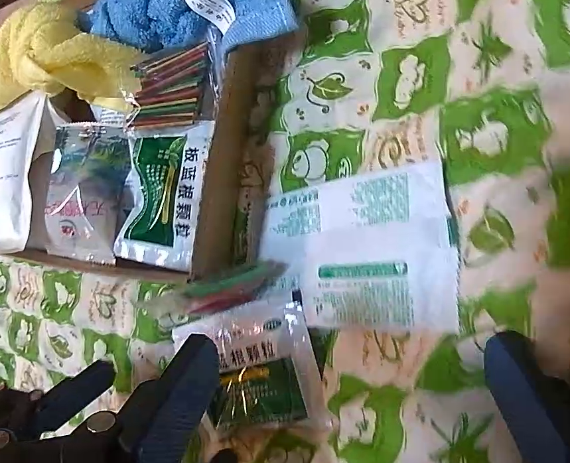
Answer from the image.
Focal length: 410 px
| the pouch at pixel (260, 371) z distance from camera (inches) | 7.5 |
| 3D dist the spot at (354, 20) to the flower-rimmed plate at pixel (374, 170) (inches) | not in view |
